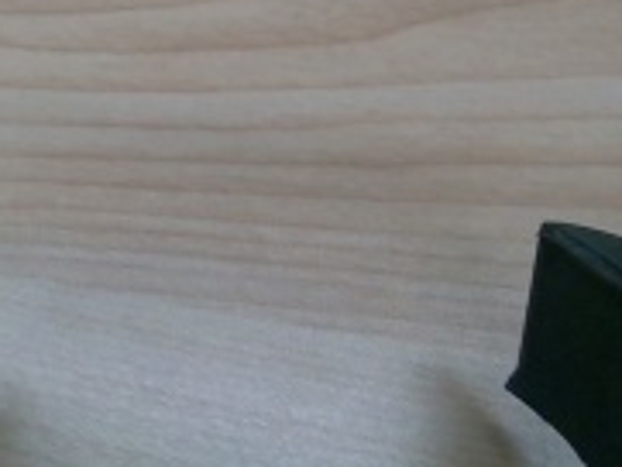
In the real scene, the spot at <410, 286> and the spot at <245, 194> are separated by 3.1 centimetres, point to point.
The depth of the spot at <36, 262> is 11.7 centimetres.
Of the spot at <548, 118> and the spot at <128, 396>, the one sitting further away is the spot at <548, 118>.
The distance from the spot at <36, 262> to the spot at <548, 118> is 9.7 centimetres.
